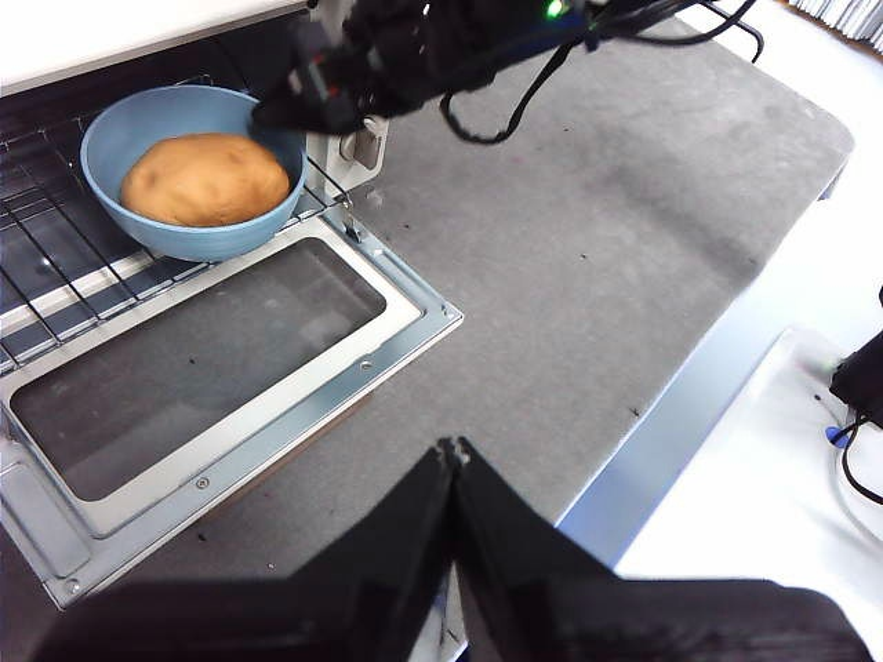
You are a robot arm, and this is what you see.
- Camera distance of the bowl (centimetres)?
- Around 36.6 cm
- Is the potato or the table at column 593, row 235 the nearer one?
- The potato
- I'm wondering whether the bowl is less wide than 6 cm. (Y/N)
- N
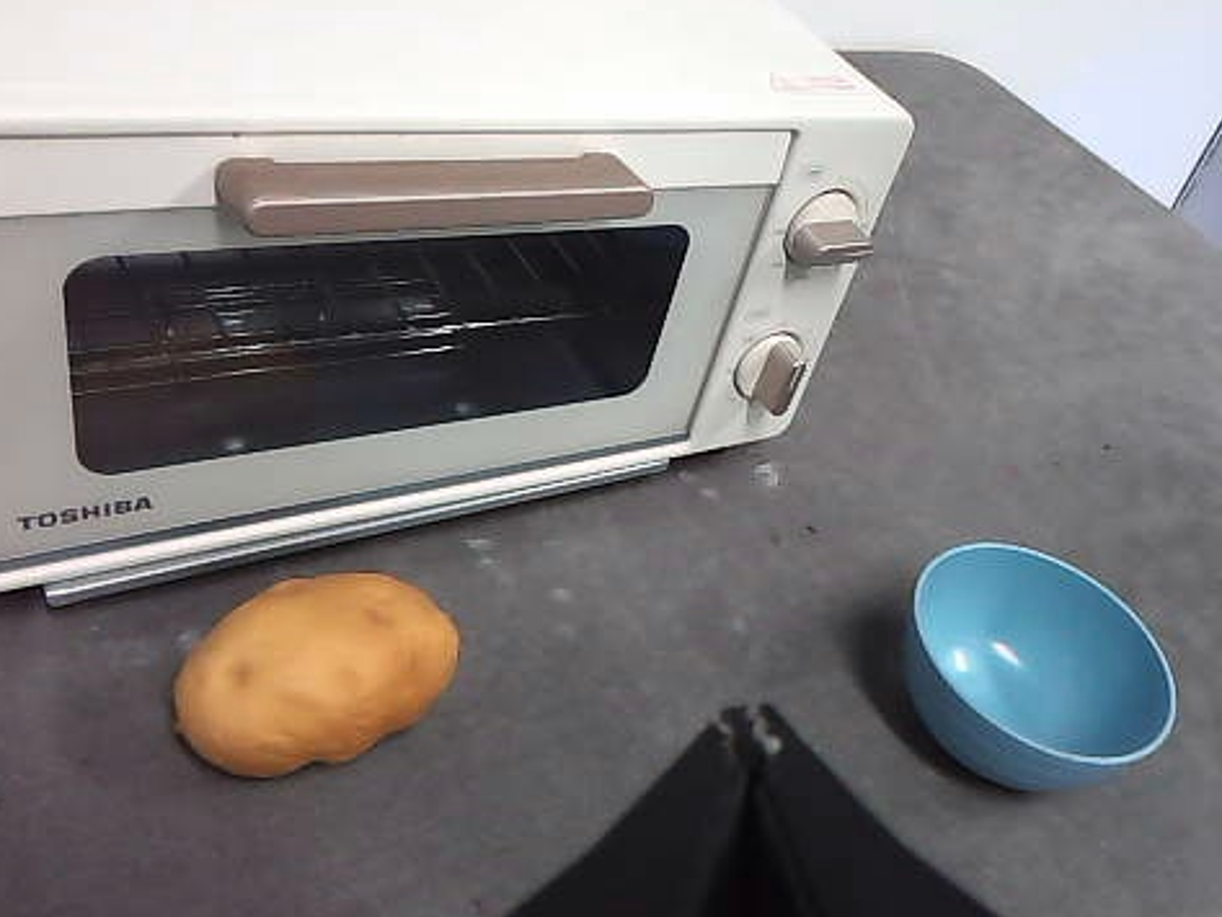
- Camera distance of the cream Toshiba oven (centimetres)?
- Around 40.2 cm
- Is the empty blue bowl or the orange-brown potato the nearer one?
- The orange-brown potato
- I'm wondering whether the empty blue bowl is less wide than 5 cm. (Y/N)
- N
